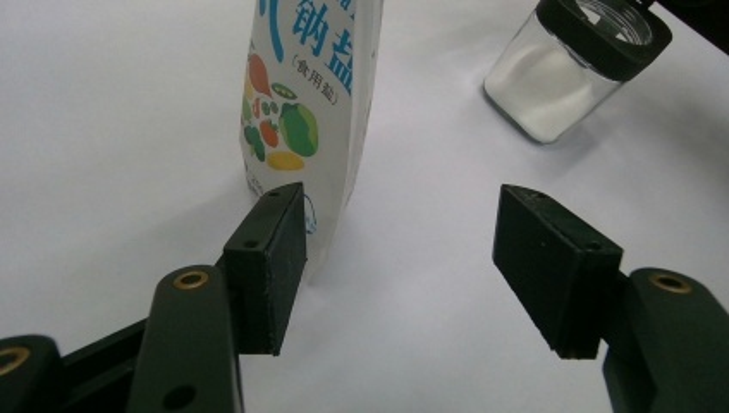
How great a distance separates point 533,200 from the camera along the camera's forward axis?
3.67 inches

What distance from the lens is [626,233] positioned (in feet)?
0.833

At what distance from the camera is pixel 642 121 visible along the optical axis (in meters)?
0.329

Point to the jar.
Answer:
[571, 69]

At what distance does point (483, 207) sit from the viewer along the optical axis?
0.753ft

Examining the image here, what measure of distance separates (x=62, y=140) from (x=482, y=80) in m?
0.273

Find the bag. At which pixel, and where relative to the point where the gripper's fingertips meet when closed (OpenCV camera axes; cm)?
(310, 104), offset (-2.7, -3.5, 0.8)

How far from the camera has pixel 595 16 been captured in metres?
0.250

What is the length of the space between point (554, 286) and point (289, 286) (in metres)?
0.059

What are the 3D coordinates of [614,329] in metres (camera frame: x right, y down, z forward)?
(0.049, 0.024, 0.072)

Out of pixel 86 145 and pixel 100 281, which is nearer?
pixel 100 281

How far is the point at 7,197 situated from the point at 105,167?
37mm

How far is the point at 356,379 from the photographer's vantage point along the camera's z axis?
161 millimetres

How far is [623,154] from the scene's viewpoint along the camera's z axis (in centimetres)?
29.8

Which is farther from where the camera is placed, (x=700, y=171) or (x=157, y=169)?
(x=700, y=171)

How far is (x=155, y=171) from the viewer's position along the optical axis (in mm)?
182

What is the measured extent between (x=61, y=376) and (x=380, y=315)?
0.135 meters

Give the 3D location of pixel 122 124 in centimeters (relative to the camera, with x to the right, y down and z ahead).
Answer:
(-12.4, -4.2, 18.9)

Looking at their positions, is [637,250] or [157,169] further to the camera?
[637,250]
